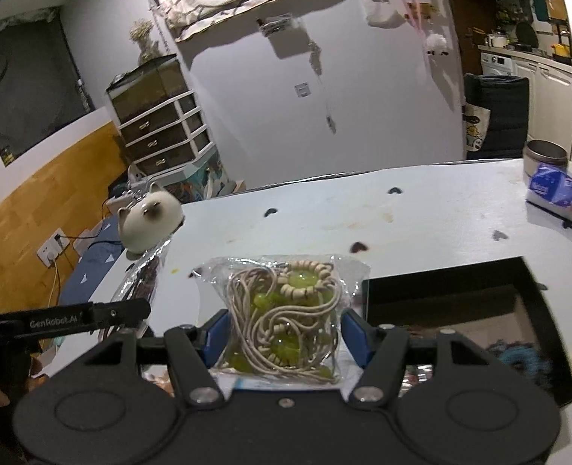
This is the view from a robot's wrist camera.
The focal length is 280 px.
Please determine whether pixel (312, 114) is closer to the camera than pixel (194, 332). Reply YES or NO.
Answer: NO
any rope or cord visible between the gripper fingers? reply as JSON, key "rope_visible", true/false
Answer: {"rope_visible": true}
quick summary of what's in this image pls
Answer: A gripper is at a white table with a clear plastic bag of pale cord and green items between its fingers, a black box to the right, and drawers and a kitchen area in the background.
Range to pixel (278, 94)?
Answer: 1.111 m
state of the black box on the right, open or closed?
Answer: Open at the top
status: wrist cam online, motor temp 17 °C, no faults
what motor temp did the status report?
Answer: 17 °C
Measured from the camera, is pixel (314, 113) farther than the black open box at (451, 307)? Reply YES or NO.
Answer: YES
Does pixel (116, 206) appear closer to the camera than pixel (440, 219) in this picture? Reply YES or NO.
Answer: NO
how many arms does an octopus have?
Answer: Eight
